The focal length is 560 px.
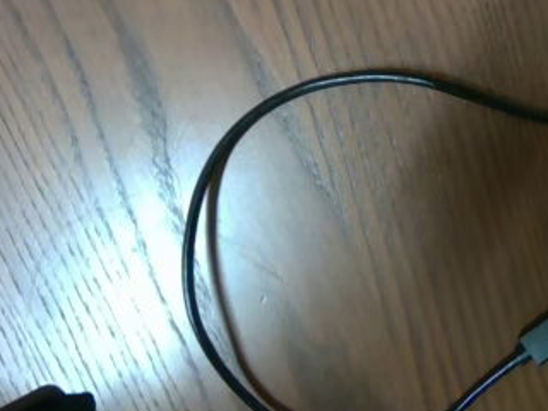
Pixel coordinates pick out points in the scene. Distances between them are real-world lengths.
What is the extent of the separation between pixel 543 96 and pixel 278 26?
0.353ft

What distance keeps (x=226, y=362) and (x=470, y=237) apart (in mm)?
120

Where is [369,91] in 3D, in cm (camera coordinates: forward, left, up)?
(22.0, -3.8, 4.5)

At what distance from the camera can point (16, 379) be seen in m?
0.274

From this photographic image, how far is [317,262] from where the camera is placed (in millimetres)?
235

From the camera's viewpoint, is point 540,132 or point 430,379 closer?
point 540,132

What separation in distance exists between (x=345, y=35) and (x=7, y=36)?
5.48 inches

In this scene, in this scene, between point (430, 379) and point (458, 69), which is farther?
point (430, 379)

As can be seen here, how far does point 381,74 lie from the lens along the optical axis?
0.711 feet

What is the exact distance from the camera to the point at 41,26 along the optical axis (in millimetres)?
242

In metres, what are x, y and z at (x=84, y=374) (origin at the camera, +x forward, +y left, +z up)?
(0.266, 0.086, -0.078)

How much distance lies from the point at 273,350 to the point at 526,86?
0.153m

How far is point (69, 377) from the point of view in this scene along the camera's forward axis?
0.879 ft

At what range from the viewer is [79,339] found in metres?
0.263

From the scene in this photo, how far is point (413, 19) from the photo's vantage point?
21.2 centimetres

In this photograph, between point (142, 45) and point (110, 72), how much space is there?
0.018 meters

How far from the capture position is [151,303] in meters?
0.253

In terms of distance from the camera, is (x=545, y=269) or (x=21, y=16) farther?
(x=21, y=16)

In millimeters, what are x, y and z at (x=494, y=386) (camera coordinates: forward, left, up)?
(229, -96, -79)

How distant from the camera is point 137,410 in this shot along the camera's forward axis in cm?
26.4

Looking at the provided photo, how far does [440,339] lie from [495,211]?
60mm
